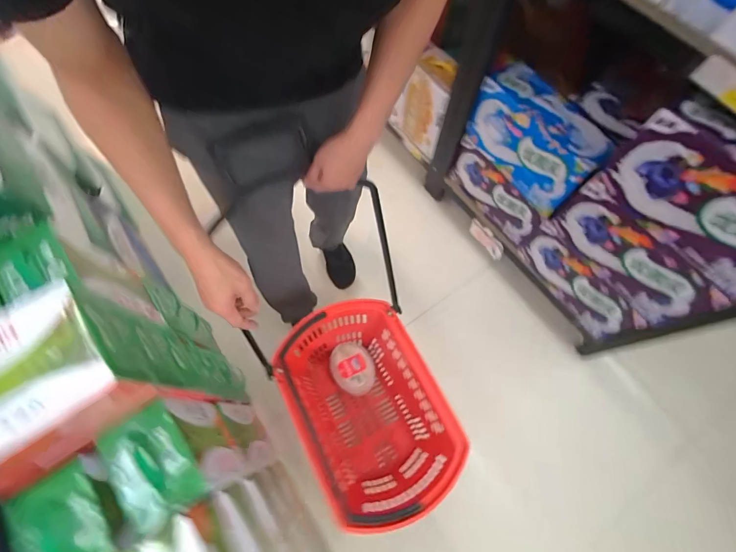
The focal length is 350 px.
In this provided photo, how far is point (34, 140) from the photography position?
2.892 feet

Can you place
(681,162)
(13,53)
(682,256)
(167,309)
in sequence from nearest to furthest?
1. (681,162)
2. (682,256)
3. (167,309)
4. (13,53)

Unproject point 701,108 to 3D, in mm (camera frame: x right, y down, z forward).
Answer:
(563, -283, 597)

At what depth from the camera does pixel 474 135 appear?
1056 millimetres

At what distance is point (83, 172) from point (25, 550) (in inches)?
38.22

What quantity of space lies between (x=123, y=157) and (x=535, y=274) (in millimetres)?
1107

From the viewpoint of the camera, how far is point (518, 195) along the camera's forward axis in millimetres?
1036

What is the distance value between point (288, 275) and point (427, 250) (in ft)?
2.11

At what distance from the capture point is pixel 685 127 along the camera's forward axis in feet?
1.95

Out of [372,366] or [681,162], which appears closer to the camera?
[681,162]

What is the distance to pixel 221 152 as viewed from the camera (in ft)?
1.79

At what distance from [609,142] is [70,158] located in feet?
4.71

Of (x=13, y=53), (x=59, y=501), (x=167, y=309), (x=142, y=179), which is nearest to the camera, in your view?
(x=142, y=179)

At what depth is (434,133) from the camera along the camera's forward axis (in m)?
1.20

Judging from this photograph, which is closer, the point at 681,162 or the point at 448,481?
the point at 681,162

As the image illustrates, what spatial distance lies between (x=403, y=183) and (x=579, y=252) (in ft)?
2.24

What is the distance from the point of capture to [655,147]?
0.64m

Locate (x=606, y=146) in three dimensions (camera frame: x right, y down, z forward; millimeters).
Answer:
(553, -300, 819)

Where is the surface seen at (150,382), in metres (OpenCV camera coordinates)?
(-0.354, 0.174, 0.575)

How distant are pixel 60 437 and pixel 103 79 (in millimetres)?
557

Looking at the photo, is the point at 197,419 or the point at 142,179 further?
the point at 197,419

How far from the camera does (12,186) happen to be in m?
0.60

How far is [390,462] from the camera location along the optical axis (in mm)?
1012
